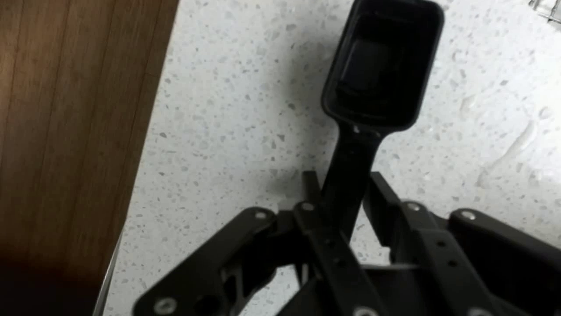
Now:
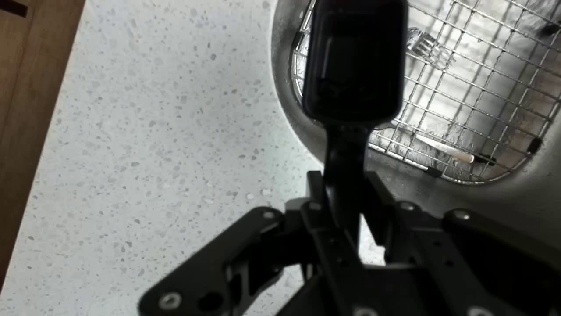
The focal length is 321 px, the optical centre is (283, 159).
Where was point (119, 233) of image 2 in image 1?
[269, 123]
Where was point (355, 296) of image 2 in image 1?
on the gripper
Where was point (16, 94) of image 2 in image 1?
[60, 77]
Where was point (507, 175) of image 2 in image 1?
out of view
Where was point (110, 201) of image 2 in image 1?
[258, 81]
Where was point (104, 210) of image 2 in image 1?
[250, 94]
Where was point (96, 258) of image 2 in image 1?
[240, 158]
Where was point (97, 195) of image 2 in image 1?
[242, 74]
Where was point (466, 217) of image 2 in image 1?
on the gripper
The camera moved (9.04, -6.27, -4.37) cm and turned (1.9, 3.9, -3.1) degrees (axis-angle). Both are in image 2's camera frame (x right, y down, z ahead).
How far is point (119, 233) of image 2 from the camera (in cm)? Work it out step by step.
Same point in image 1: (269, 123)
Lens distortion: small
Without the rotation = (269, 123) rotated by (-1.9, -3.9, 3.1) degrees = (249, 132)
Shift in x = 249 − 119 = 130 px
Pixels from centre = 249 − 283 = -34 px
Depth = (focal length × move right − pixels from centre × move ahead) ÷ shift = (321 × 9.04 − (-34) × (-4.37)) ÷ 130 = (2901.84 − 148.58) ÷ 130 = 2753.26 ÷ 130 = 21.2 cm
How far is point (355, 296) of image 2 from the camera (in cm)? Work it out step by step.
Same point in image 1: it moves with the camera, so can't triangulate
Depth ≈ 7.4 cm
